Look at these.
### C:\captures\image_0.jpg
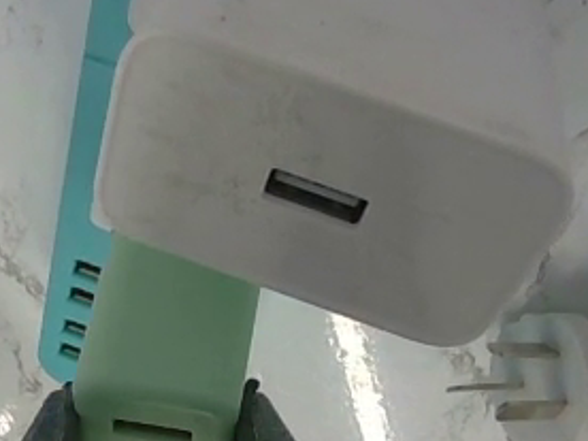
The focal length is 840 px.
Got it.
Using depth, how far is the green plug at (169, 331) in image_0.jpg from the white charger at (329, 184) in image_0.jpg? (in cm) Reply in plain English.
It's about 4.2 centimeters.
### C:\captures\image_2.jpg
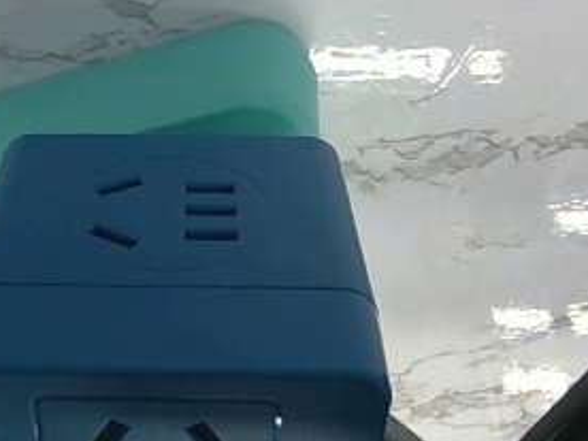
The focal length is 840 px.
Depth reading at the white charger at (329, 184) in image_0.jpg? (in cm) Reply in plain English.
Approximately 10.1 centimeters.
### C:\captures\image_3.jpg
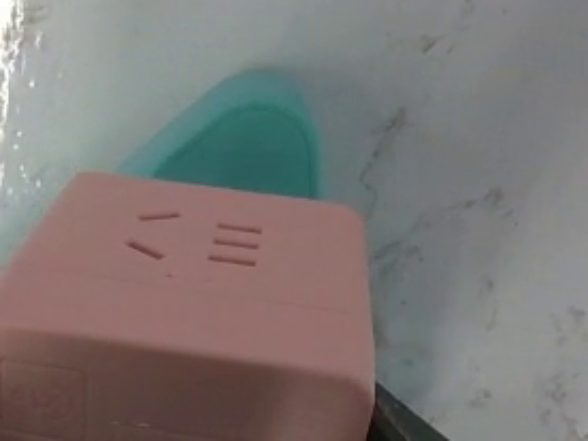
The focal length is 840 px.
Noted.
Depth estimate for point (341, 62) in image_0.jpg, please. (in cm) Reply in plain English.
I'd say 9.6 centimeters.
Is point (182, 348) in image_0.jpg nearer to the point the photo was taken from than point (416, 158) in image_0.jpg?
Nope
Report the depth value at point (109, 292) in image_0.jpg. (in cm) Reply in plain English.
Approximately 13.1 centimeters.
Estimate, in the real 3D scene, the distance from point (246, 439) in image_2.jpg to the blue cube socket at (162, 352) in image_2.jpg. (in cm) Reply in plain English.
That's roughly 1.6 centimeters.
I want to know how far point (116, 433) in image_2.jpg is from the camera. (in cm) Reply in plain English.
Roughly 10.3 centimeters.
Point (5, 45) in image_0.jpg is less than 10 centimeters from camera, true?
Nope
